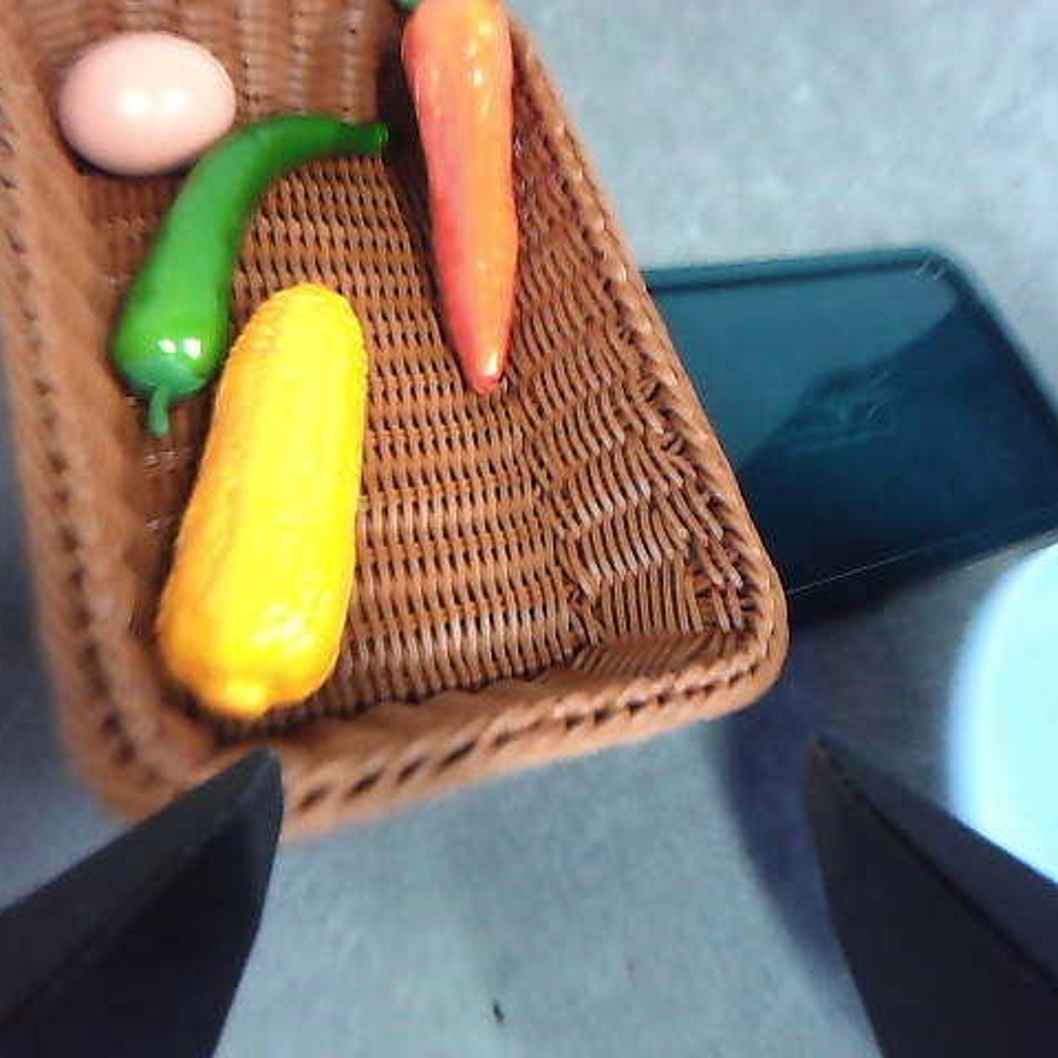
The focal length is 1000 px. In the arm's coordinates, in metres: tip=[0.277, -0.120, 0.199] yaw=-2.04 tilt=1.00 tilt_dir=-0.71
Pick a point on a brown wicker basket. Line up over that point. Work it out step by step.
Brown wicker basket: at (567, 699)
Going straight down, the gripper lands at: (319, 1011)
Error right in the picture ≈ 0.044 m
Error up in the picture ≈ 0.065 m
Picture right, in the arm's axes = (cos(yaw), sin(yaw)) = (cos(-2.04), sin(-2.04)) = (-0.452, -0.892)
Picture up, in the arm's axes = (-sin(yaw), cos(yaw)) = (0.892, -0.452)
Move = error right × picture right + error up × picture up = 0.044 × (-0.452, -0.892) + 0.065 × (0.892, -0.452) = (0.038, -0.069) m
New position = tip + move = (0.277, -0.120) + (0.038, -0.069) = (0.315, -0.189) m
Distance to move = √(0.038² + (-0.069)²) = 0.079 m
Lined up already (within 0.02 m)? 0.079 ≥ 0.02, so no
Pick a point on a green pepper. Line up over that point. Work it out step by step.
Green pepper: at (201, 254)
Going straight down, the gripper lands at: (319, 1011)
Error right in the picture ≈ -0.070 m
Error up in the picture ≈ 0.200 m
Picture right, in the arm's axes = (cos(yaw), sin(yaw)) = (cos(-2.04), sin(-2.04)) = (-0.452, -0.892)
Picture up, in the arm's axes = (-sin(yaw), cos(yaw)) = (0.892, -0.452)
Move = error right × picture right + error up × picture up = -0.070 × (-0.452, -0.892) + 0.200 × (0.892, -0.452) = (0.210, -0.028) m
New position = tip + move = (0.277, -0.120) + (0.210, -0.028) = (0.487, -0.148) m
Distance to move = √(0.210² + (-0.028)²) = 0.212 m
Lined up already (within 0.02 m)? 0.212 ≥ 0.02, so no
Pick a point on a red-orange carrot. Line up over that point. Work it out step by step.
Red-orange carrot: at (463, 175)
Going straight down, the gripper lands at: (319, 1011)
Error right in the picture ≈ 0.007 m
Error up in the picture ≈ 0.258 m
Picture right, in the arm's axes = (cos(yaw), sin(yaw)) = (cos(-2.04), sin(-2.04)) = (-0.452, -0.892)
Picture up, in the arm's axes = (-sin(yaw), cos(yaw)) = (0.892, -0.452)
Move = error right × picture right + error up × picture up = 0.007 × (-0.452, -0.892) + 0.258 × (0.892, -0.452) = (0.227, -0.123) m
New position = tip + move = (0.277, -0.120) + (0.227, -0.123) = (0.504, -0.243) m
Distance to move = √(0.227² + (-0.123)²) = 0.258 m
Lined up already (within 0.02 m)? 0.258 ≥ 0.02, so no
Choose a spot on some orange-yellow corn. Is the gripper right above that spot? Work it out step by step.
Orange-yellow corn: at (267, 494)
Going straight down, the gripper lands at: (319, 1011)
Error right in the picture ≈ -0.038 m
Error up in the picture ≈ 0.111 m
Picture right, in the arm's axes = (cos(yaw), sin(yaw)) = (cos(-2.04), sin(-2.04)) = (-0.452, -0.892)
Picture up, in the arm's axes = (-sin(yaw), cos(yaw)) = (0.892, -0.452)
Move = error right × picture right + error up × picture up = -0.038 × (-0.452, -0.892) + 0.111 × (0.892, -0.452) = (0.116, -0.016) m
New position = tip + move = (0.277, -0.120) + (0.116, -0.016) = (0.393, -0.136) m
Distance to move = √(0.116² + (-0.016)²) = 0.117 m
Lined up (within 0.02 m)? 0.117 ≥ 0.02, so no
